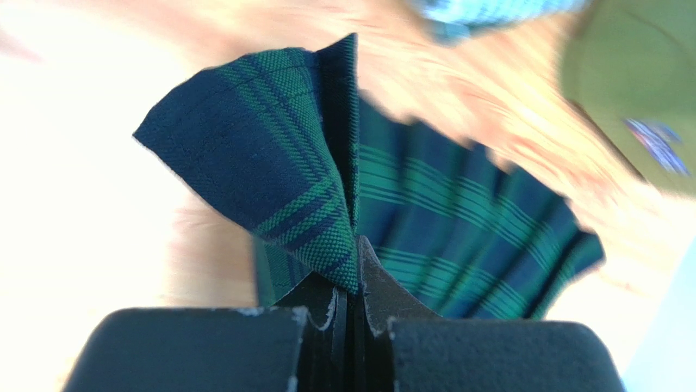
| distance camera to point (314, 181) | 0.104 meters. |
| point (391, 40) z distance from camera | 0.307 meters. |
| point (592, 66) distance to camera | 0.363 meters. |
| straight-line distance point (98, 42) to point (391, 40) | 0.217 meters. |
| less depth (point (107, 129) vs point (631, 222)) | Point (107, 129). |
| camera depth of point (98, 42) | 0.223 meters. |
